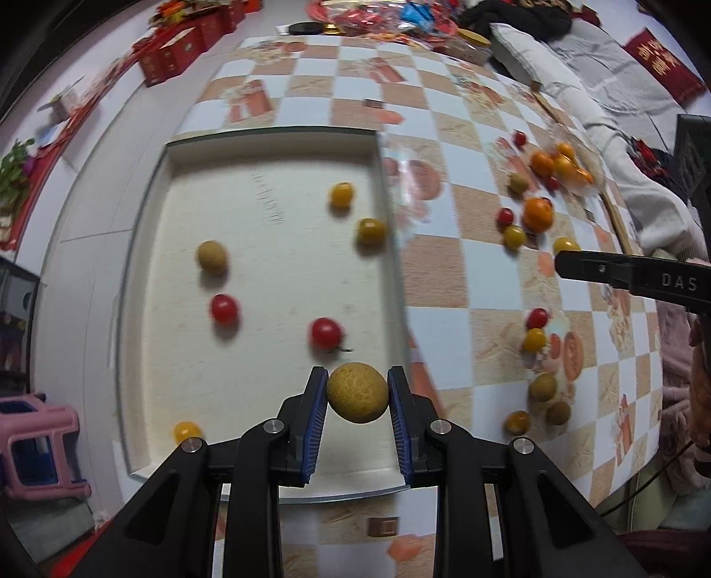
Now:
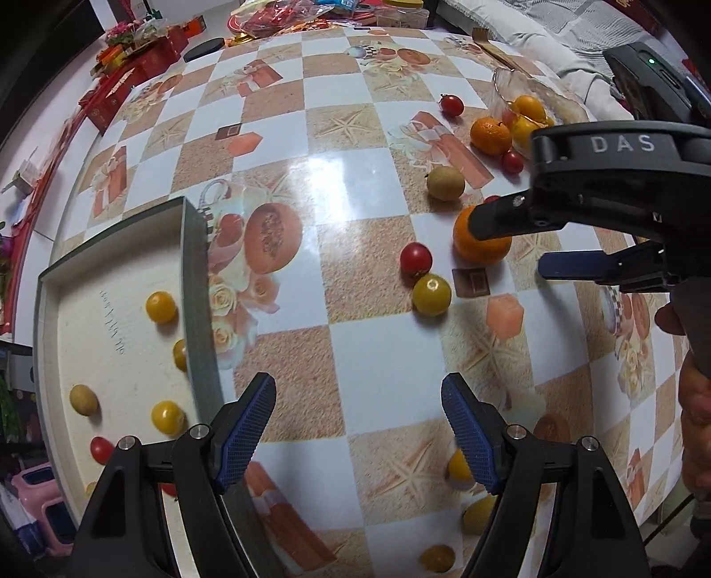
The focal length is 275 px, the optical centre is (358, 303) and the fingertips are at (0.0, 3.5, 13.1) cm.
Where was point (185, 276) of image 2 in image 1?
[383, 179]
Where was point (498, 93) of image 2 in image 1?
[551, 138]
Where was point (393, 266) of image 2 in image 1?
[491, 219]
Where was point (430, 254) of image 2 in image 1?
[514, 216]
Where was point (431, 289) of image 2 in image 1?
[517, 232]
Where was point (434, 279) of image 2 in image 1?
[518, 227]
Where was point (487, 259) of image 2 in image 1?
[539, 228]
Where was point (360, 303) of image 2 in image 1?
[476, 232]
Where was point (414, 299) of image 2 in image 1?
[504, 237]
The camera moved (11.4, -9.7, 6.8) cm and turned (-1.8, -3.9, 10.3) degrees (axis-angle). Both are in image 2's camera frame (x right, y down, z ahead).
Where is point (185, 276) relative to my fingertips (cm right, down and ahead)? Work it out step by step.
Same point in image 1: (383, 179)
Lens distortion: too large to triangulate
Depth ≈ 13.3 cm
Right of the camera ≈ -9.8 cm
Down from the camera ≈ -1.5 cm
From the fingertips = (right, down, depth) - fingertips = (-9.8, -1.5, 13.3) - (0.0, 3.5, 13.1) = (-9.8, -5.0, 0.2) cm
Between the fingers? no
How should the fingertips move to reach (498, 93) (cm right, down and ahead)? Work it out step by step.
Same point in image 1: (551, 138)
Lens distortion: too large to triangulate
Depth ≈ 16.0 cm
Right of the camera ≈ 12.0 cm
Down from the camera ≈ -18.0 cm
From the fingertips = (right, down, depth) - fingertips = (12.0, -18.0, 16.0) - (0.0, 3.5, 13.1) = (12.0, -21.5, 2.9) cm
Between the fingers? no
